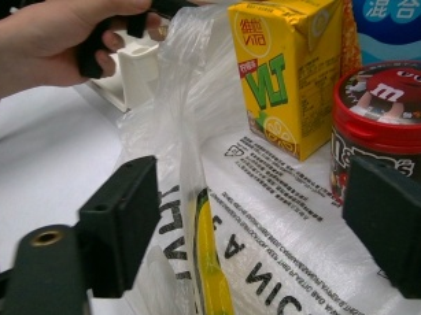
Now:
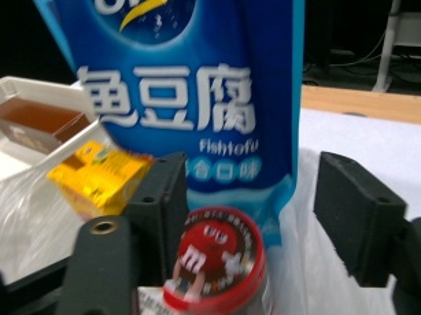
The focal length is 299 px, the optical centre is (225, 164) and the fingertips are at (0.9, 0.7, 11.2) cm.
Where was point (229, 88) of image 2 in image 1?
out of view
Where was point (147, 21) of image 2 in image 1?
out of view
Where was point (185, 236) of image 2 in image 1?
[372, 77]
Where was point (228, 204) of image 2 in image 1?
out of view
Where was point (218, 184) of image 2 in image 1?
out of view
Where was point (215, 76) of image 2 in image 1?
out of view
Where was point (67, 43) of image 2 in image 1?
out of view
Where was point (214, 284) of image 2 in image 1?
[417, 113]
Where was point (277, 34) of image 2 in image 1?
out of view
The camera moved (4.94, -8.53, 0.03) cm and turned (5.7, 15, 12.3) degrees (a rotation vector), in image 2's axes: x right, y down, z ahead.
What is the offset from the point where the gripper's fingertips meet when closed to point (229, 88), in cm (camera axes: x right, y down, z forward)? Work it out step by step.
Same point in image 1: out of view, so can't triangulate
Estimated depth: about 15.4 cm
Right of the camera = (x - centre x) * depth / focal length = (229 - 225) * 15.4 / 299 = 0.2 cm
Down from the camera = (y - centre y) * depth / focal length = (88 - 164) * 15.4 / 299 = -3.9 cm
Offset = (right, down, depth) - fingertips = (0.2, -3.9, 15.4) - (0.9, 0.7, 11.2) = (-0.7, -4.6, 4.2) cm
Between the fingers? no
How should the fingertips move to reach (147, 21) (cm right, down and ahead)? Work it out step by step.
Same point in image 1: out of view, so can't triangulate
Estimated depth: about 16.0 cm
Right of the camera = (x - centre x) * depth / focal length = (147 - 225) * 16.0 / 299 = -4.2 cm
Down from the camera = (y - centre y) * depth / focal length = (21 - 164) * 16.0 / 299 = -7.7 cm
Offset = (right, down, depth) - fingertips = (-4.2, -7.7, 16.0) - (0.9, 0.7, 11.2) = (-5.1, -8.4, 4.8) cm
Between the fingers? no
